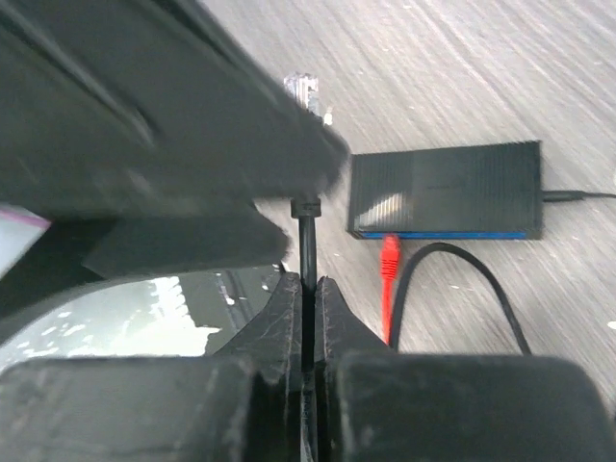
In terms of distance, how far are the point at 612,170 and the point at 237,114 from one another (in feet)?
1.002

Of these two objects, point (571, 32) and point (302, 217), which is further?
point (571, 32)

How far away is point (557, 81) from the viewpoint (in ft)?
1.020

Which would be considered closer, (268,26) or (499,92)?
(499,92)

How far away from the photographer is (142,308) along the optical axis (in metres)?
0.426

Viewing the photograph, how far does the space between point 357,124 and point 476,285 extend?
0.174 metres

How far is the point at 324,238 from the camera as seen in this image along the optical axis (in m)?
0.363

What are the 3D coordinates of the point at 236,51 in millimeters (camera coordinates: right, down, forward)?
(-13, -33, 78)

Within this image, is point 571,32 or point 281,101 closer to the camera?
point 281,101

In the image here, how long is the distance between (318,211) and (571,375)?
0.099 meters

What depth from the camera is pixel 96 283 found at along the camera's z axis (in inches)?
5.78

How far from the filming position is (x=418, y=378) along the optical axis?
3.3cm

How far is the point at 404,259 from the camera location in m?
0.328

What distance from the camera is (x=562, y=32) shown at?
31.8 centimetres

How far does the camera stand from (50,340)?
0.472 meters

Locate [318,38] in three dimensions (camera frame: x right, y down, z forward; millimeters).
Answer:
(11, -192, 417)

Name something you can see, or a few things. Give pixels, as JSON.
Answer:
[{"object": "black cable", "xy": [306, 241]}]

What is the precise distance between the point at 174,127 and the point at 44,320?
0.513 metres
